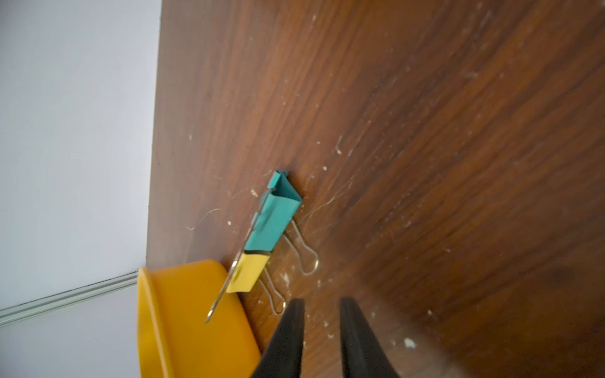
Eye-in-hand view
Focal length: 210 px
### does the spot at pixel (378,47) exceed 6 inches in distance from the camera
no

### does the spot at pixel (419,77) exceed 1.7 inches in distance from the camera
yes

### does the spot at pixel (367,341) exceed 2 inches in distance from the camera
yes

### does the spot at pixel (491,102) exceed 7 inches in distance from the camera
no

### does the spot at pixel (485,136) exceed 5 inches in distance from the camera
no

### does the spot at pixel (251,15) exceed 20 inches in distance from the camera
no

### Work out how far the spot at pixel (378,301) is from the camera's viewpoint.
Around 4.0 inches.

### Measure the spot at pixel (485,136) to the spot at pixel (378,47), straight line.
Around 2.2 inches, point to point.

